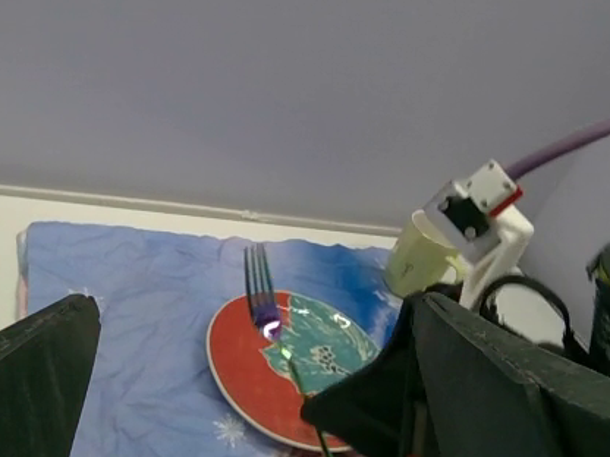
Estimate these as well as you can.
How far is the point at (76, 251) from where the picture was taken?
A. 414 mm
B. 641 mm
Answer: B.
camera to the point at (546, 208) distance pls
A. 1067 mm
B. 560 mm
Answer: A.
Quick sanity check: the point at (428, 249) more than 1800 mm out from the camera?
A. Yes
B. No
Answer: B.
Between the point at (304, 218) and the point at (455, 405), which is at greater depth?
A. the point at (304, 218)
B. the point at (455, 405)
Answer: A.
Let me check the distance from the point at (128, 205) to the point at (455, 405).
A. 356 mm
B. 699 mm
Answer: B.
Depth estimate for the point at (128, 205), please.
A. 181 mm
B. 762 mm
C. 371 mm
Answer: B.
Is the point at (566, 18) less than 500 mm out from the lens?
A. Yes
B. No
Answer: B.
